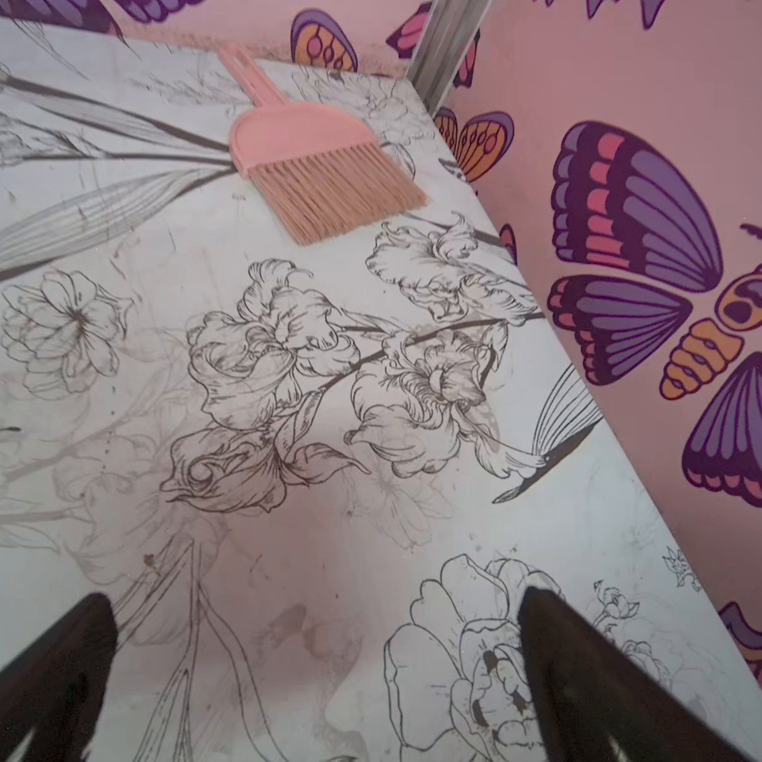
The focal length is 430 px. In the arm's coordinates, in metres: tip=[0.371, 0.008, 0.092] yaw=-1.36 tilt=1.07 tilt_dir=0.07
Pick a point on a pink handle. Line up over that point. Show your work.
Pink handle: at (246, 72)
Going straight down, the gripper lands at: (262, 643)
Gap right in the picture ≈ -0.047 m
Gap up in the picture ≈ 0.360 m
Picture right, in the arm's axes = (cos(yaw), sin(yaw)) = (cos(-1.36), sin(-1.36)) = (0.209, -0.978)
Picture up, in the arm's axes = (-sin(yaw), cos(yaw)) = (0.978, 0.209)
Move = gap right · picture right + gap up · picture up = -0.047 · (0.209, -0.978) + 0.360 · (0.978, 0.209) = (0.342, 0.121) m
New position = tip + move = (0.371, 0.008) + (0.342, 0.121) = (0.713, 0.129) m
Length of the move = √(0.342² + 0.121²) = 0.363 m
Lined up to begin with (within 0.02 m)? 0.363 ≥ 0.02, so no
